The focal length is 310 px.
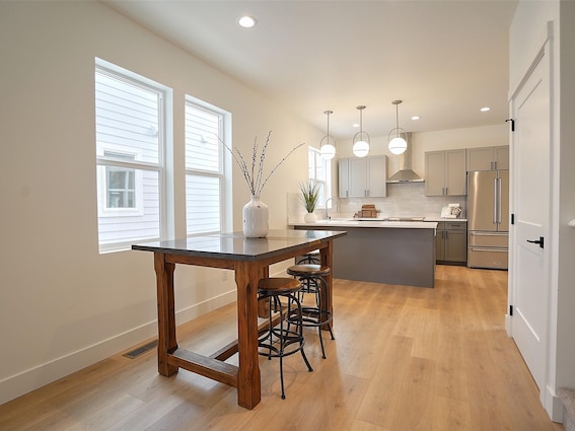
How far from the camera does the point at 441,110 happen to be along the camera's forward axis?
4911mm

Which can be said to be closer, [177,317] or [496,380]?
[496,380]

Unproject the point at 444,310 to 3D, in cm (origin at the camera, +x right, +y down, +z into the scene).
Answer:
(173, 104, 333)

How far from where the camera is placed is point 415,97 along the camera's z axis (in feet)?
14.3

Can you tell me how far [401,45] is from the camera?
2.91 m

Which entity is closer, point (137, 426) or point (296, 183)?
point (137, 426)

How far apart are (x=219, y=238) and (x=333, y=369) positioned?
1297mm

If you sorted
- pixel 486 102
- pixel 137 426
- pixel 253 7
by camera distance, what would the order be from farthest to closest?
pixel 486 102, pixel 253 7, pixel 137 426

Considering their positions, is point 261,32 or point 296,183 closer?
point 261,32

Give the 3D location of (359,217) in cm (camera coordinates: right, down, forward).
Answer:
(165, 5, 698)

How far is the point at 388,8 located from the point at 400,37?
45 cm

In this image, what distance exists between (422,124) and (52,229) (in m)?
5.85

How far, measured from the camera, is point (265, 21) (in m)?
2.58

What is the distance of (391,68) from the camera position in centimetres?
342

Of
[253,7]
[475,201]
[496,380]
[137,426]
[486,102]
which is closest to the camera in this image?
[137,426]

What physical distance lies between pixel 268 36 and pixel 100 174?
74.3 inches

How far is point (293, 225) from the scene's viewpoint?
5.08m

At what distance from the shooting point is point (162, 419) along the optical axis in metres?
1.68

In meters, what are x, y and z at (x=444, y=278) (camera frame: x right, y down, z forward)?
(2.49, 0.99, 4.80)

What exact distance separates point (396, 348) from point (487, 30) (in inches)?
113

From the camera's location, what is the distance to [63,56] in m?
2.15

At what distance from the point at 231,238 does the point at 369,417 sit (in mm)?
1524

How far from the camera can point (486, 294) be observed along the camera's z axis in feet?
12.8
